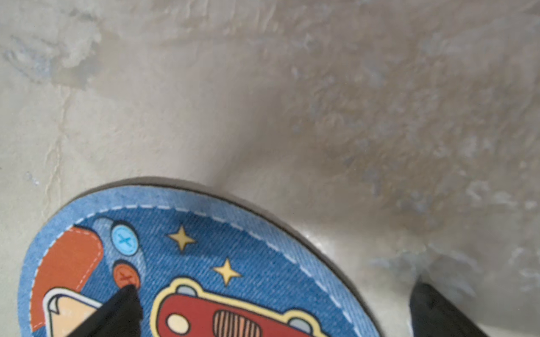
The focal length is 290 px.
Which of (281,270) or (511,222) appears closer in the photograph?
(511,222)

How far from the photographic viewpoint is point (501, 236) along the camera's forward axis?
0.086 meters

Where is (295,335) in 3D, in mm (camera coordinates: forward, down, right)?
(115, 59, 10)

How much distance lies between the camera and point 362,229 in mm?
96

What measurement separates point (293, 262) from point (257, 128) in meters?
0.047

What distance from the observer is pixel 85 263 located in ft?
0.434

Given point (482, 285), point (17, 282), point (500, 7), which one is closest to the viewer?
point (500, 7)

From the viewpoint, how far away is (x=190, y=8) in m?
0.087

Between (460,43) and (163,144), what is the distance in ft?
0.320

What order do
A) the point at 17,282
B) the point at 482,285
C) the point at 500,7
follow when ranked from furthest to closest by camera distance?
the point at 17,282, the point at 482,285, the point at 500,7

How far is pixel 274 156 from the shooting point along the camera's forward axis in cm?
9.5

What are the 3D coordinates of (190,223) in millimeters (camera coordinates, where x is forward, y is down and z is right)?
(111, 19, -30)

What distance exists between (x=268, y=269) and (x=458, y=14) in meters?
0.096

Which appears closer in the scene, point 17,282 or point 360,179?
point 360,179

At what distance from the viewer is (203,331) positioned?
12.7cm

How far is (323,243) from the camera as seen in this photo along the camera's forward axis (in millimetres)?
101

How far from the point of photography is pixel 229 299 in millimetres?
118

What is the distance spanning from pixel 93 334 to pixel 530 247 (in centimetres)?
12.4

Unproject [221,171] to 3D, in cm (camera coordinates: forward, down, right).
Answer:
(10.2, 0.1, -1.7)

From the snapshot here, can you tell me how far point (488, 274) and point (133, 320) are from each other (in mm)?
113

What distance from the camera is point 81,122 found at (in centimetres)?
11.0

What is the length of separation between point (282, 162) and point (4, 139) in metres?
0.121
